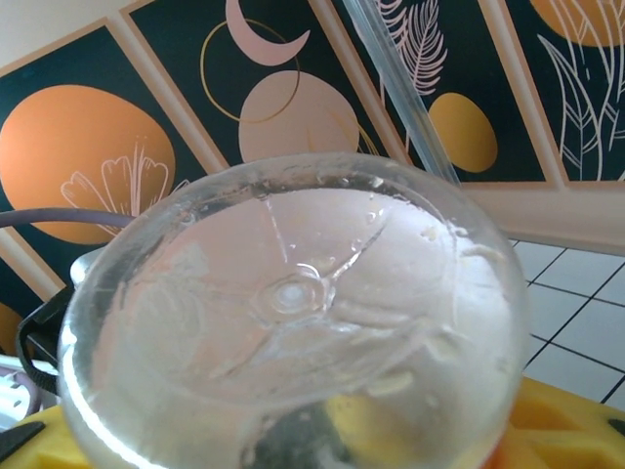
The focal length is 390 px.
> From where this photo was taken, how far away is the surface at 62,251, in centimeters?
65.0 cm
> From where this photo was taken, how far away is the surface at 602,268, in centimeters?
60.0 cm
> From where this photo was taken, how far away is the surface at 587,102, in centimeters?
54.2 cm
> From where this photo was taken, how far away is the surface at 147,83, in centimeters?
66.1 cm
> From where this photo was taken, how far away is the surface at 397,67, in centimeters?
79.8 cm
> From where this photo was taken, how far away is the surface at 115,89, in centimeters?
64.5 cm
